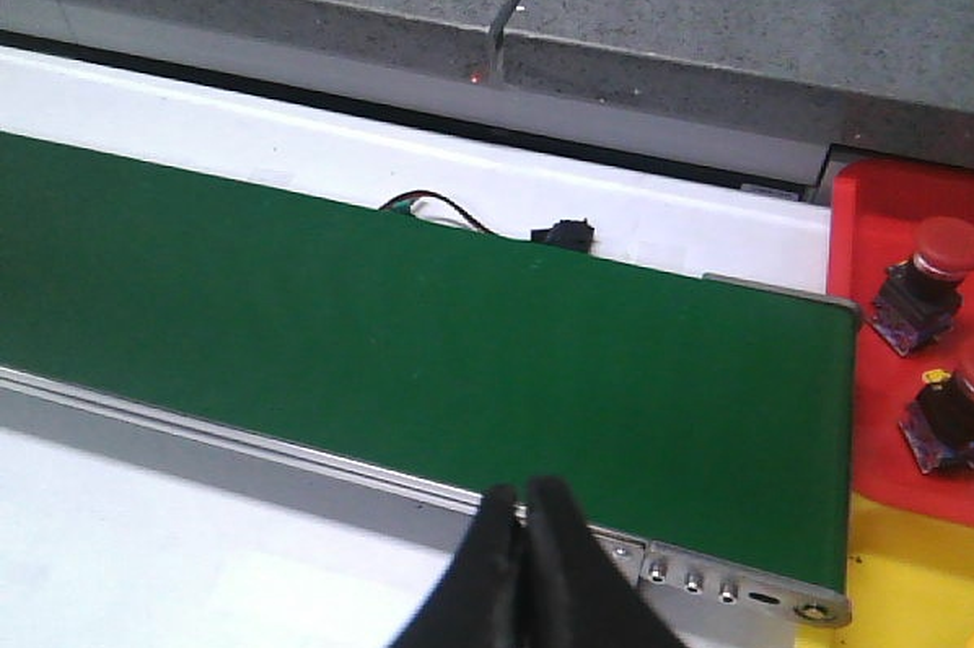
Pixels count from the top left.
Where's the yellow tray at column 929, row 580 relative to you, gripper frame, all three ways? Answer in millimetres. right 188, down 173 and forward 216
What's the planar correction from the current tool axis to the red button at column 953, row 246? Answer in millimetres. right 217 and down 35
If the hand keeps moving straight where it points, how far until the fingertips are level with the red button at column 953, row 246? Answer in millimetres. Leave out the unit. 303
